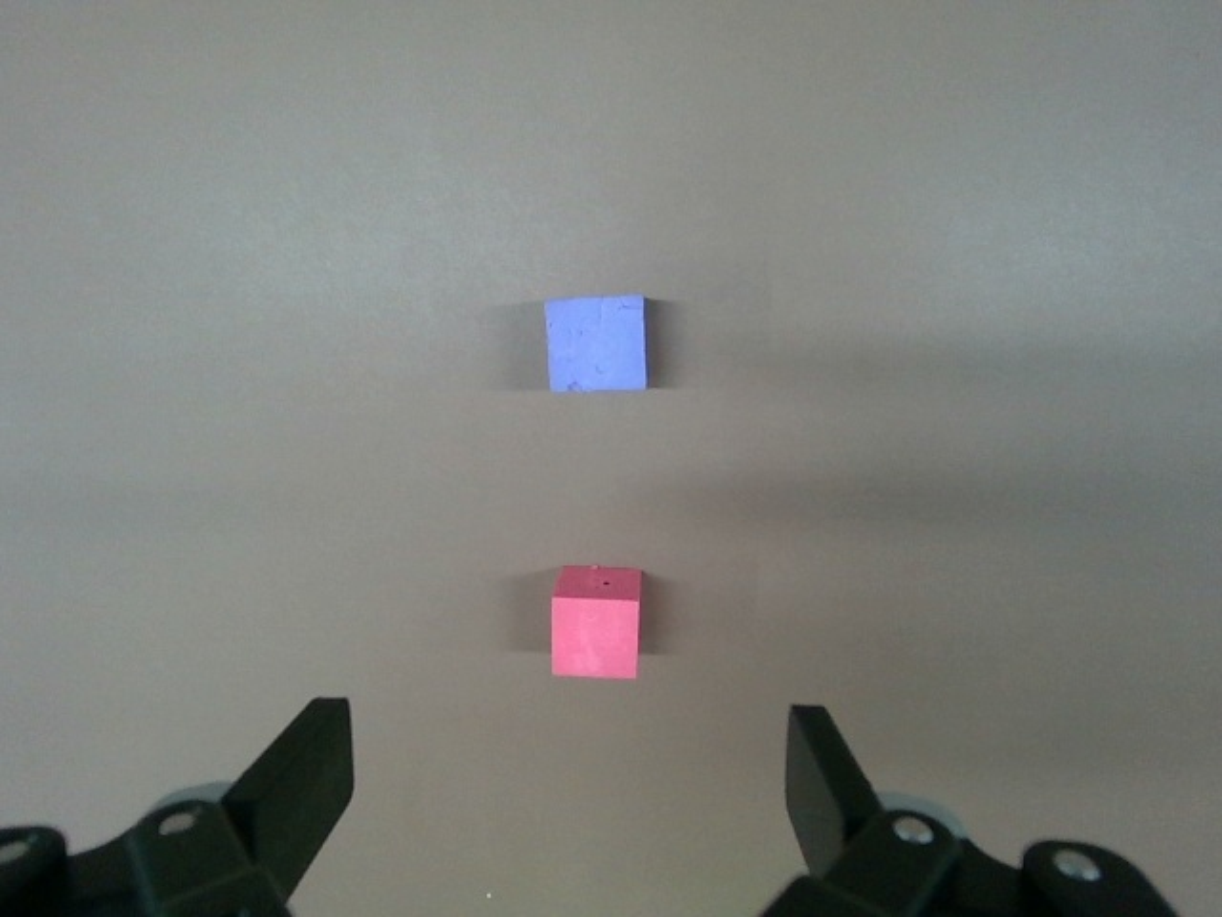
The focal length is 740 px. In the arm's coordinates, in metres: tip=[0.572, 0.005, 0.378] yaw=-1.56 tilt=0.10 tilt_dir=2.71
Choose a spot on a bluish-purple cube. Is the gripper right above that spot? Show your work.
Bluish-purple cube: at (596, 333)
Spot straight below the gripper: (626, 457)
Error right in the picture ≈ -0.015 m
Error up in the picture ≈ 0.089 m
Picture right, in the arm's axes = (cos(yaw), sin(yaw)) = (cos(-1.56), sin(-1.56)) = (0.011, -1.000)
Picture up, in the arm's axes = (-sin(yaw), cos(yaw)) = (1.000, 0.011)
Move = error right · picture right + error up · picture up = -0.015 · (0.011, -1.000) + 0.089 · (1.000, 0.011) = (0.089, 0.016) m
New position = tip + move = (0.572, 0.005) + (0.089, 0.016) = (0.661, 0.021) m
Length of the move = √(0.089² + 0.016²) = 0.090 m
Lined up (within 0.02 m)? 0.090 ≥ 0.02, so no
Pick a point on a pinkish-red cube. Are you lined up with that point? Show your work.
Pinkish-red cube: at (596, 600)
Spot straight below the gripper: (626, 457)
Error right in the picture ≈ -0.020 m
Error up in the picture ≈ -0.091 m
Picture right, in the arm's axes = (cos(yaw), sin(yaw)) = (cos(-1.56), sin(-1.56)) = (0.011, -1.000)
Picture up, in the arm's axes = (-sin(yaw), cos(yaw)) = (1.000, 0.011)
Move = error right · picture right + error up · picture up = -0.020 · (0.011, -1.000) + (-0.091) · (1.000, 0.011) = (-0.091, 0.019) m
New position = tip + move = (0.572, 0.005) + (-0.091, 0.019) = (0.481, 0.024) m
Length of the move = √((-0.091)² + 0.019²) = 0.093 m
Lined up (within 0.02 m)? 0.093 ≥ 0.02, so no
